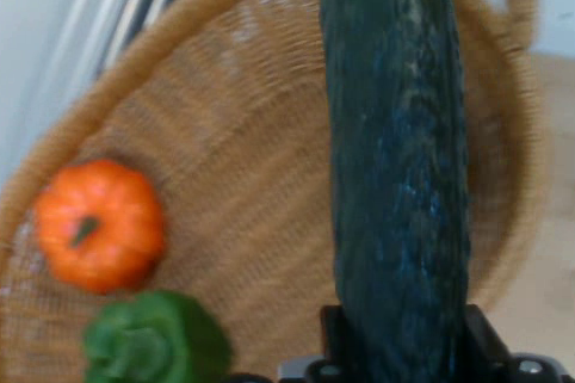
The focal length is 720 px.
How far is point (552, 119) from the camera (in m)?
0.409
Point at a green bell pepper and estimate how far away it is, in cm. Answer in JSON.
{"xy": [149, 356], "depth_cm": 38.2}
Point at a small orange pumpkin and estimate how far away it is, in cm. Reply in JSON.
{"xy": [103, 227], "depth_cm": 43.0}
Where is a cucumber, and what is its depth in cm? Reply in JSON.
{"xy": [394, 161], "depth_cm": 15.7}
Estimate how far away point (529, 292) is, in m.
0.386
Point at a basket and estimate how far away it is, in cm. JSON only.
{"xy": [243, 127], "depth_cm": 47.5}
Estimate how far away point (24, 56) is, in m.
0.592
